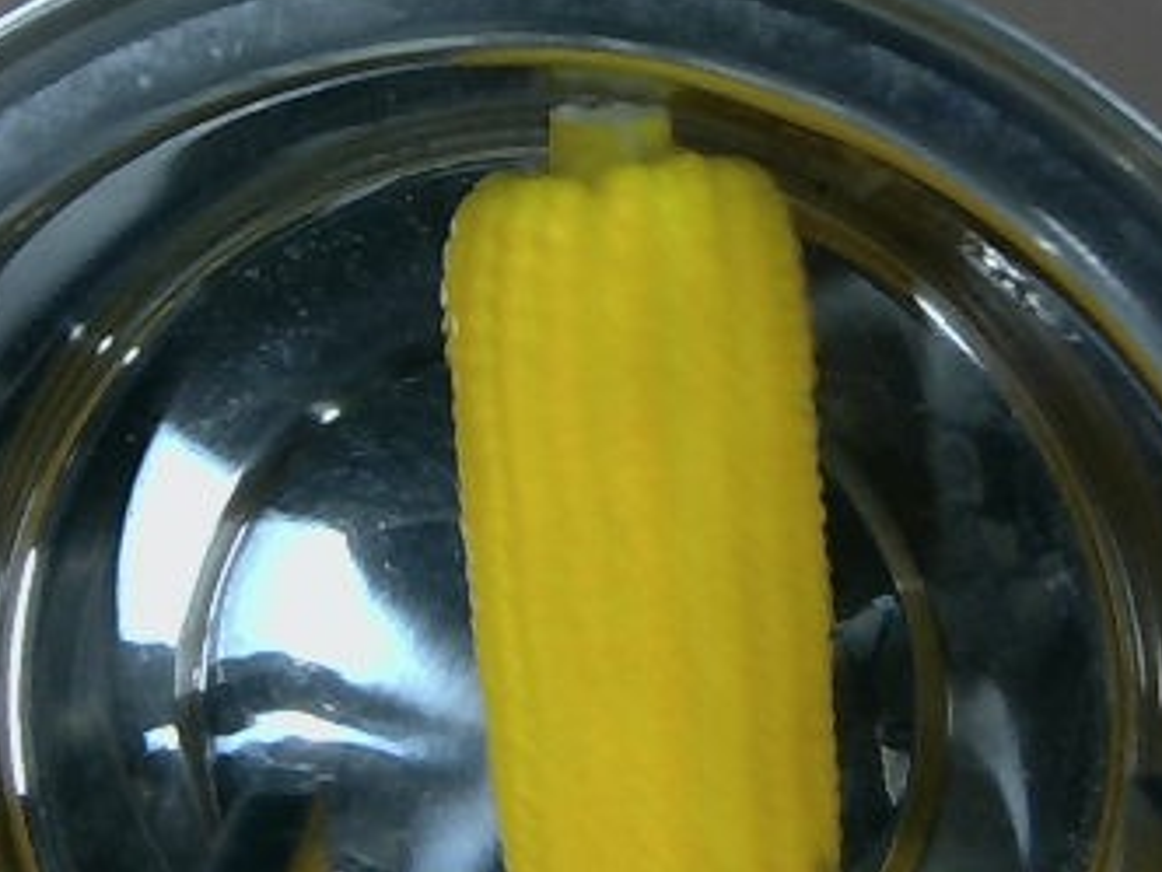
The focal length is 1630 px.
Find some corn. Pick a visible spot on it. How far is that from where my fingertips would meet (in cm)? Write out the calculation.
Where the fingertips would meet: pixel (720, 849), depth ≈ 16.0 cm
Corn: pixel (649, 611), depth ≈ 23.2 cm
Ahead = object depth - fingertip depth = 23.2 - 16.0 = 7.2 cm
Right of the fingertips ≈ -0.5 cm
Down from the fingertips ≈ -0.8 cm
Distance = sqrt(ahead^2 + right^2 + down^2) = sqrt(7.2^2 + (-0.5)^2 + (-0.8)^2) = 7.3 cm
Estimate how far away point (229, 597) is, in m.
0.295
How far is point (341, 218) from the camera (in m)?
0.272
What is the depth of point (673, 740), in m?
0.234
